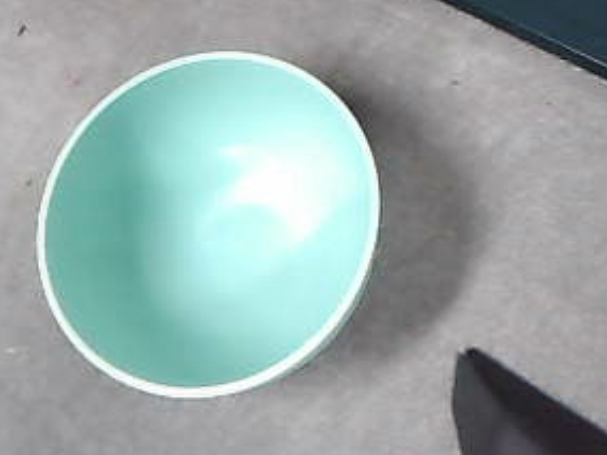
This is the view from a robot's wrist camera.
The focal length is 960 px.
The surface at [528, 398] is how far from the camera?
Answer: 110mm
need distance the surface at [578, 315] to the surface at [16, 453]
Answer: 211mm
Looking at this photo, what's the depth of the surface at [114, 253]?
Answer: 354mm
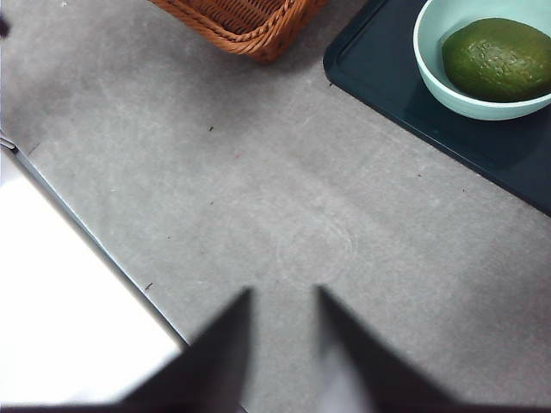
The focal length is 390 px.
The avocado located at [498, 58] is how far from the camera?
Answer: 271mm
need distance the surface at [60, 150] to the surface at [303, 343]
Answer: 327mm
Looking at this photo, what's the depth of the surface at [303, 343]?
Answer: 297mm
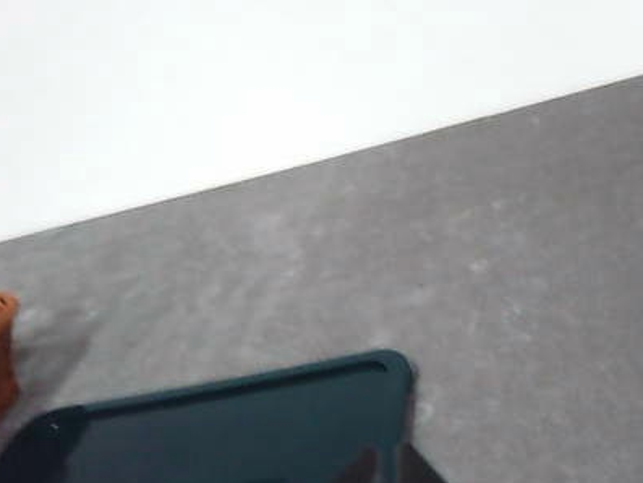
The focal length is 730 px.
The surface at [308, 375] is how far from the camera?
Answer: 432mm
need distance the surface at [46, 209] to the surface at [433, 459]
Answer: 632mm
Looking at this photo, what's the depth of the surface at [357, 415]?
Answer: 386mm
